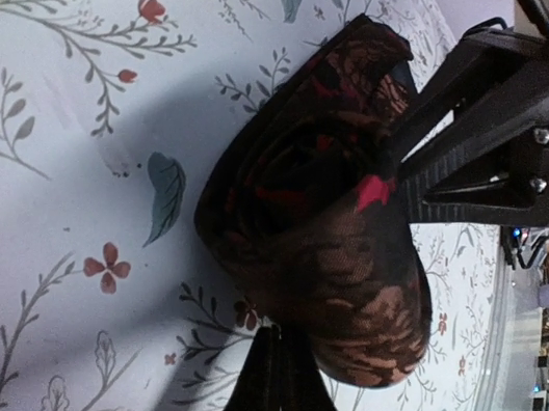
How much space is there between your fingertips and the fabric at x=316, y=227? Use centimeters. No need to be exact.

4 cm in a straight line.

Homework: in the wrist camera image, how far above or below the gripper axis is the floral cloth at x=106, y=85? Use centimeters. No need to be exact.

It's 7 cm up.

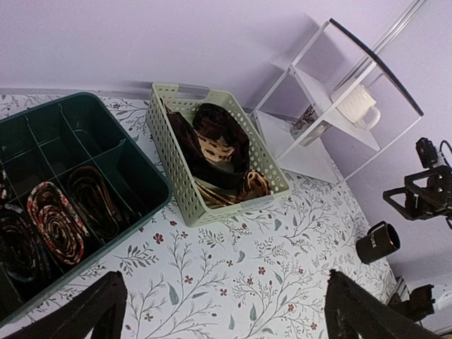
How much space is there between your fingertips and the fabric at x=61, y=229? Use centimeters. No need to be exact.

25 cm in a straight line.

